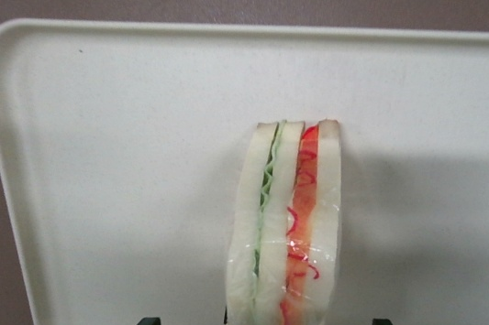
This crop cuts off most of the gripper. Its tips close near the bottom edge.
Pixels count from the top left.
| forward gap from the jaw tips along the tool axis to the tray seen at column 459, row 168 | 49 mm |
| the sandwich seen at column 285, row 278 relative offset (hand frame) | 8 mm right; 29 mm up; 21 mm back |
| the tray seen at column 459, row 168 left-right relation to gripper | right |
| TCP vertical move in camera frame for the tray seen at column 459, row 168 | up |
